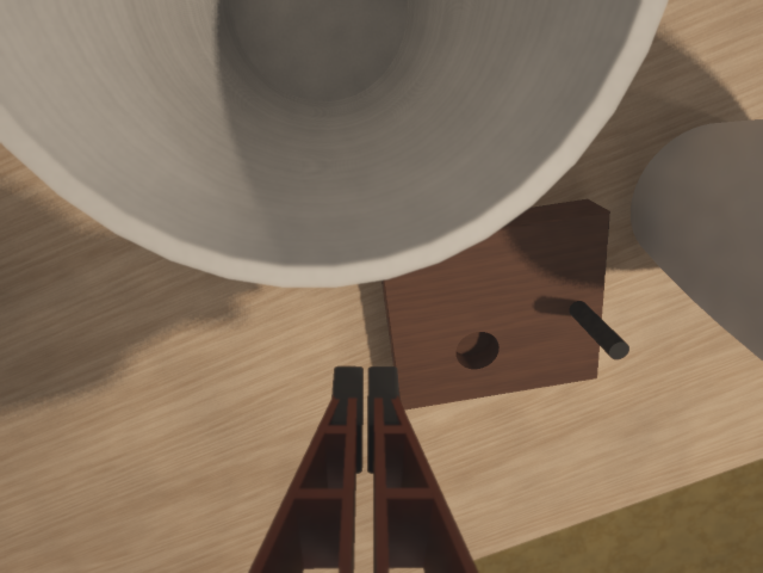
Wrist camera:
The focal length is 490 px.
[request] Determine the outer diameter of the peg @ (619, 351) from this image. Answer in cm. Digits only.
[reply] 0.7
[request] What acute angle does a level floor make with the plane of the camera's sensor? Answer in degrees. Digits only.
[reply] 26
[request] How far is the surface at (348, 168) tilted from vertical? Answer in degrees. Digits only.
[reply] 7
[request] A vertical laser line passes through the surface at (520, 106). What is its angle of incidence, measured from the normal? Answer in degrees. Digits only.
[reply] 83
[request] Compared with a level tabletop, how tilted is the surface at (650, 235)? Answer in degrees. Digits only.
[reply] 81
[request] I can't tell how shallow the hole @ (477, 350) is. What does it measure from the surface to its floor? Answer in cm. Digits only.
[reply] 1.0
